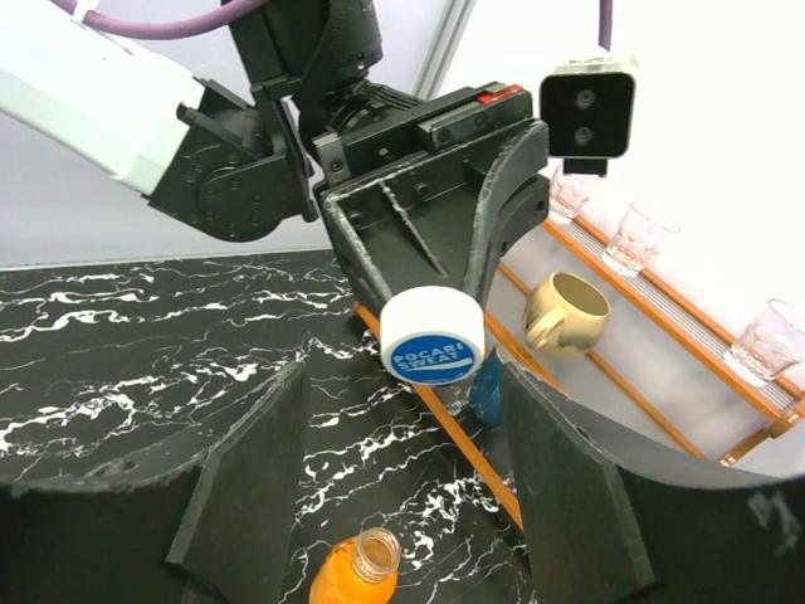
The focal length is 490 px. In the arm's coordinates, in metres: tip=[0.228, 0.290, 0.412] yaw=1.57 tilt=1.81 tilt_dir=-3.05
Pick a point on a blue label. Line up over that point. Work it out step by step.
Blue label: pixel (425, 359)
Spot straight below the gripper: (401, 371)
Offset right in the picture: about 0.004 m
Offset up in the picture: about -0.003 m
Picture right, in the arm's axes = (cos(yaw), sin(yaw)) = (cos(1.57), sin(1.57)) = (0.001, 1.000)
Picture up, in the arm's axes = (-sin(yaw), cos(yaw)) = (-1.000, 0.001)
Move = offset right * picture right + offset up * picture up = 0.004 * (0.001, 1.000) + (-0.003) * (-1.000, 0.001) = (0.003, 0.004) m
New position = tip + move = (0.228, 0.290) + (0.003, 0.004) = (0.231, 0.294) m
Length of the move = sqrt(0.003^2 + 0.004^2) = 0.005 m
Lined up to begin with (within 0.02 m)? 0.005 < 0.02, so yes
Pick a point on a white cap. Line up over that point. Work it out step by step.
White cap: pixel (432, 324)
Spot straight below the gripper: (401, 371)
Offset right in the picture: about 0.000 m
Offset up in the picture: about -0.005 m (measured in the arm's xy plane; from this camera angle, the point appears above the landing spot)
Picture right, in the arm's axes = (cos(yaw), sin(yaw)) = (cos(1.57), sin(1.57)) = (0.001, 1.000)
Picture up, in the arm's axes = (-sin(yaw), cos(yaw)) = (-1.000, 0.001)
Move = offset right * picture right + offset up * picture up = 0.000 * (0.001, 1.000) + (-0.005) * (-1.000, 0.001) = (0.005, 0.000) m
New position = tip + move = (0.228, 0.290) + (0.005, 0.000) = (0.233, 0.290) m
Length of the move = sqrt(0.005^2 + 0.000^2) = 0.005 m
Lined up to begin with (within 0.02 m)? 0.005 < 0.02, so yes
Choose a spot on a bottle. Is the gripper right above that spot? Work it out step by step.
Bottle: pixel (359, 571)
Spot straight below the gripper: (401, 371)
Offset right in the picture: about 0.074 m (measured in the arm's xy plane; from this camera angle, the point appears left of the landing spot)
Offset up in the picture: about 0.092 m (measured in the arm's xy plane; from this camera angle, the point appears below the landing spot)
Picture right, in the arm's axes = (cos(yaw), sin(yaw)) = (cos(1.57), sin(1.57)) = (0.001, 1.000)
Picture up, in the arm's axes = (-sin(yaw), cos(yaw)) = (-1.000, 0.001)
Move = offset right * picture right + offset up * picture up = 0.074 * (0.001, 1.000) + 0.092 * (-1.000, 0.001) = (-0.092, 0.074) m
New position = tip + move = (0.228, 0.290) + (-0.092, 0.074) = (0.136, 0.364) m
Length of the move = sqrt((-0.092)^2 + 0.074^2) = 0.118 m
Lined up (within 0.02 m)? 0.118 >= 0.02, so no
